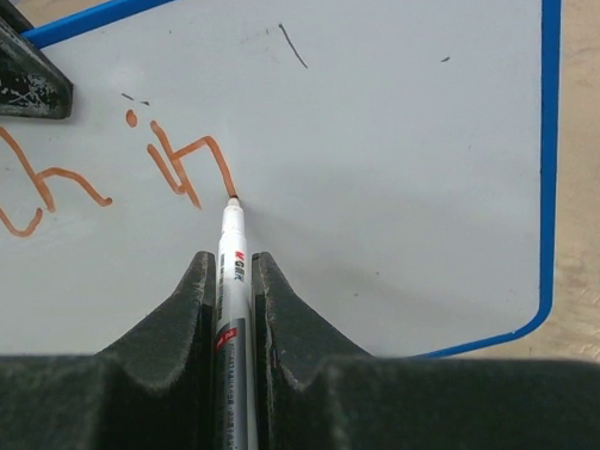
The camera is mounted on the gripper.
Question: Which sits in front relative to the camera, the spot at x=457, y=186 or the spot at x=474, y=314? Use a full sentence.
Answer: Between the spot at x=457, y=186 and the spot at x=474, y=314, the lens is nearest to the spot at x=457, y=186.

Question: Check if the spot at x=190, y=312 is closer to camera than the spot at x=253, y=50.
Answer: Yep

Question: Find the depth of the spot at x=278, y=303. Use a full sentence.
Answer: From where the picture was taken, the spot at x=278, y=303 is about 118mm away.

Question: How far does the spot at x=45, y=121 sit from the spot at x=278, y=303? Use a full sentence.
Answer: The spot at x=278, y=303 and the spot at x=45, y=121 sit about 124mm from each other.

